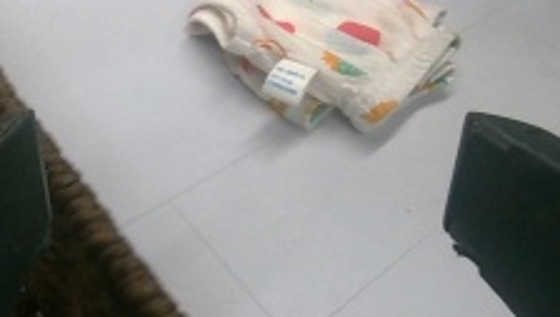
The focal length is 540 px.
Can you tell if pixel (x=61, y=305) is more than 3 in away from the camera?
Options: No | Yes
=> Yes
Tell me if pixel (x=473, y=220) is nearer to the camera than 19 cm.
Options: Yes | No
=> Yes
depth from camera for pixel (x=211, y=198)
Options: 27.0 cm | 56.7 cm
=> 27.0 cm
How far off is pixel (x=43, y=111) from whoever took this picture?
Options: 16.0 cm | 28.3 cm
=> 28.3 cm
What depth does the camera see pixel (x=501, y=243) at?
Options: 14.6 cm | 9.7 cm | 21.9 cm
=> 9.7 cm
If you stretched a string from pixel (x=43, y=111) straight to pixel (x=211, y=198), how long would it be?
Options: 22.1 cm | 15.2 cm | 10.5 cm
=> 10.5 cm
